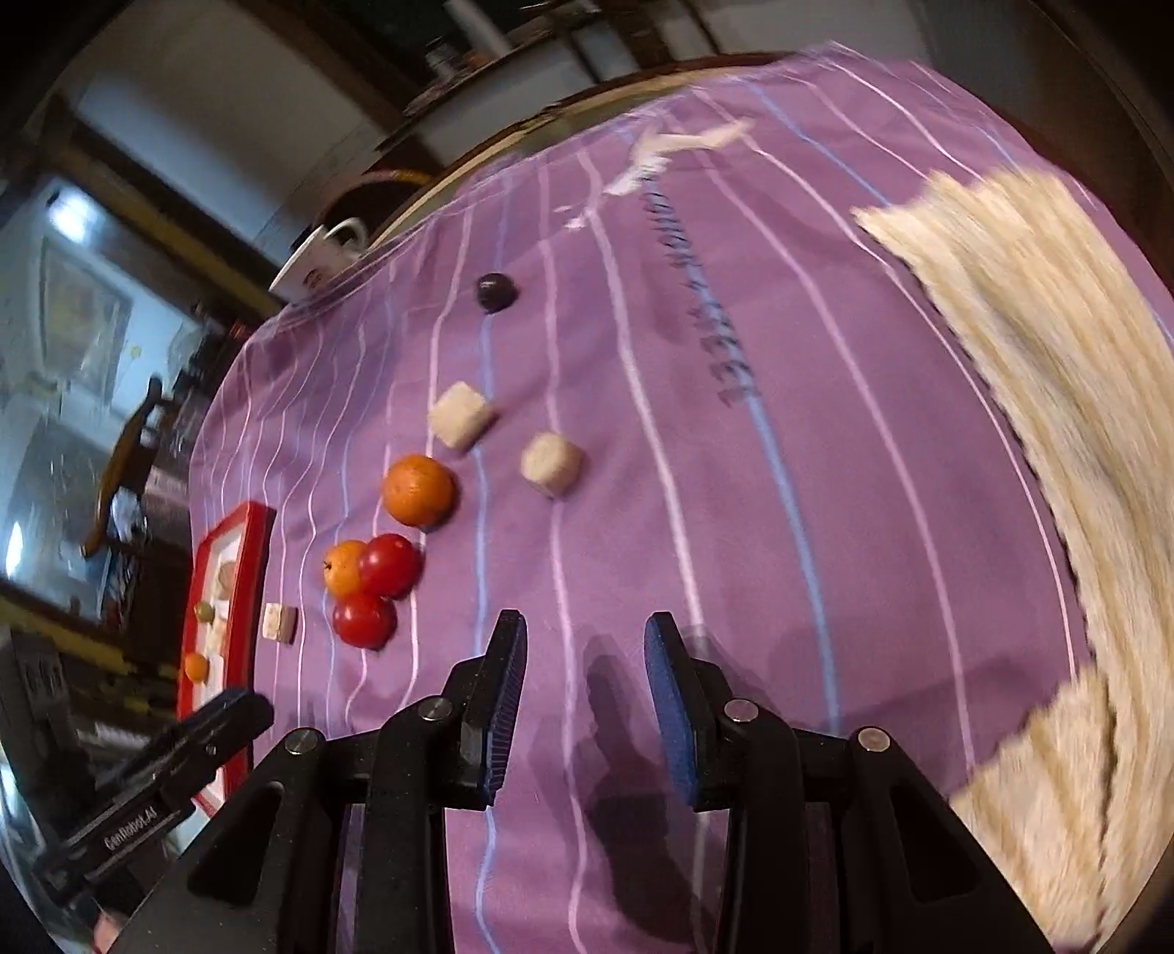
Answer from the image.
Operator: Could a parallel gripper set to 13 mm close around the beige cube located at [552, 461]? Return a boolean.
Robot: false
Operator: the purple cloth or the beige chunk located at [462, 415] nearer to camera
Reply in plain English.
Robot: It looks like the purple cloth is nearer.
